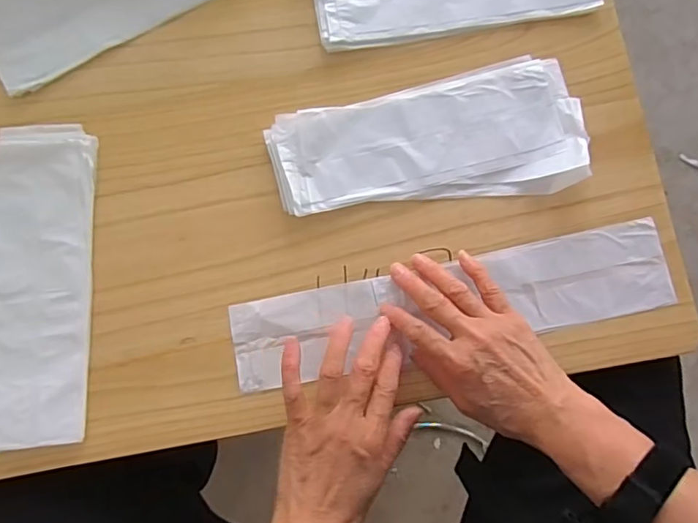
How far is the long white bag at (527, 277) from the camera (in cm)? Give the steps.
Endpoints: (233, 353), (666, 259)
Real size ≈ 36.9 cm
Size in pixels = √((666 - 233)² + (353 - 259)²) = 443 px
Focal length ≈ 540 px
Depth = focal length × real size / size in pixels = 540 × 36.9 / 443 = 45.0 cm
